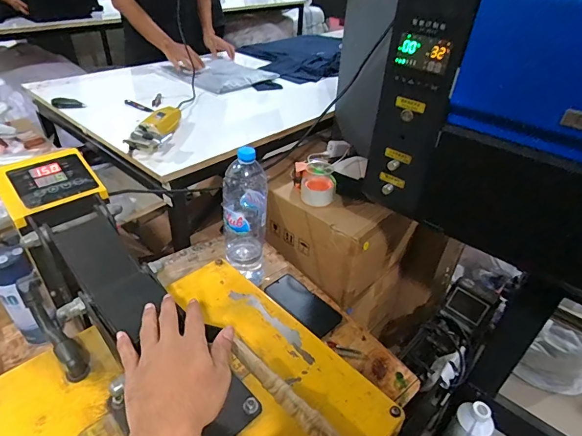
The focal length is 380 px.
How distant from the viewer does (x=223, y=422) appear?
1.440 feet

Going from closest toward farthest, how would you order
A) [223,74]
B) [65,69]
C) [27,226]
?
1. [27,226]
2. [223,74]
3. [65,69]

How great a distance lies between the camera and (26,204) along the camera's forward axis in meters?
0.529

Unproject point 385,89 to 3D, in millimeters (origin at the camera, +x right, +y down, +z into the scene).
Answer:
(158, -214, 632)

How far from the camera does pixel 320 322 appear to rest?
2.543 ft

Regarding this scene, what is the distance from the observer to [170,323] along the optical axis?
0.404m

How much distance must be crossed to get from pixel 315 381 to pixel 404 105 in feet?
1.451

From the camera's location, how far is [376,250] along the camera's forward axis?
3.003 feet

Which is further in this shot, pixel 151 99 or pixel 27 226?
pixel 151 99

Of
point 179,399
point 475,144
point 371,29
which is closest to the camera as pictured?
point 179,399

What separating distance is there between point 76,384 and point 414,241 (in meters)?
0.940

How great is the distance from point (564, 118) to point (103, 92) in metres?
1.170

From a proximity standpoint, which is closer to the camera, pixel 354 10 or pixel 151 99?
pixel 354 10

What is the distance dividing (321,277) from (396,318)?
1.596 ft

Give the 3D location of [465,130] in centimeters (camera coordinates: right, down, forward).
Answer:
(26.8, -13.5, 58.4)

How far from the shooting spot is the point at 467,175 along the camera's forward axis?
2.112ft

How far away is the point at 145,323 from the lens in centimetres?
41.3

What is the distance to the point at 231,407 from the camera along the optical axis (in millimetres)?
453

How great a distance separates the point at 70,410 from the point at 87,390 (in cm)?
2.7

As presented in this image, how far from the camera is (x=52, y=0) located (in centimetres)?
178.4

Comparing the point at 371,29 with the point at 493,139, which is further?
the point at 371,29

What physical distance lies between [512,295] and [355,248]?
0.521m

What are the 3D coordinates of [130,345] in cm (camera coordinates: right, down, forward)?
(-16.6, 13.3, 39.3)
